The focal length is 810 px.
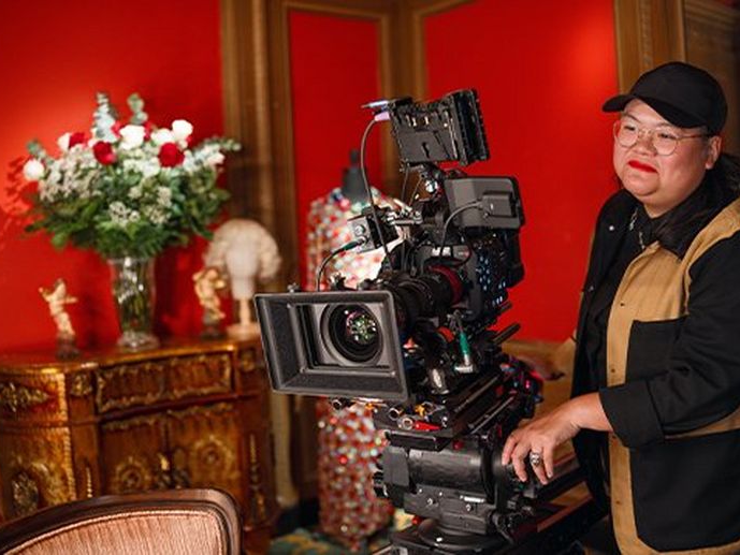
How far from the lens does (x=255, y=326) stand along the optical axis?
11.0ft

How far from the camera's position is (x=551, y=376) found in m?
1.84

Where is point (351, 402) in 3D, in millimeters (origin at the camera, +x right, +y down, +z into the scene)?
(-30, 207, 1341)

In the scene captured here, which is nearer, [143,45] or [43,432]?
[43,432]

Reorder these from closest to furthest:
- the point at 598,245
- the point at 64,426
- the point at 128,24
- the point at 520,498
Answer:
the point at 520,498, the point at 598,245, the point at 64,426, the point at 128,24

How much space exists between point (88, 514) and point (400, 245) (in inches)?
31.1

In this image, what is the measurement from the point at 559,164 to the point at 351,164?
0.89m

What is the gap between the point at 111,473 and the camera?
2.84 m

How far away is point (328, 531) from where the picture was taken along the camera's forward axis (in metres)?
3.45

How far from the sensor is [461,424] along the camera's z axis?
1.30 metres

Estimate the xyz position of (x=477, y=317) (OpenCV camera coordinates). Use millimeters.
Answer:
(184, 68, 1377)

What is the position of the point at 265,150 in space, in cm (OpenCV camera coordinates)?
(-46, -57, 360)

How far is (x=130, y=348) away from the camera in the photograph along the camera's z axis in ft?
9.72

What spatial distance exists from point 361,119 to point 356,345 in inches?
107

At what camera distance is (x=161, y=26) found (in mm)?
3405

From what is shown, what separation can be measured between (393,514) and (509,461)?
2211mm

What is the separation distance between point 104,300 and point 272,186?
0.88m

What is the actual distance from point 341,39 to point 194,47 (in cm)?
73

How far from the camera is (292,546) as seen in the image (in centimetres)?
346

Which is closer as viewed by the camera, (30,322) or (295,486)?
(30,322)

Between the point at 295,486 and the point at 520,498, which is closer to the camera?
the point at 520,498

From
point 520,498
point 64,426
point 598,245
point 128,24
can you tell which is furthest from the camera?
point 128,24

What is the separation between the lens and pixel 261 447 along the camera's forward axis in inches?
126
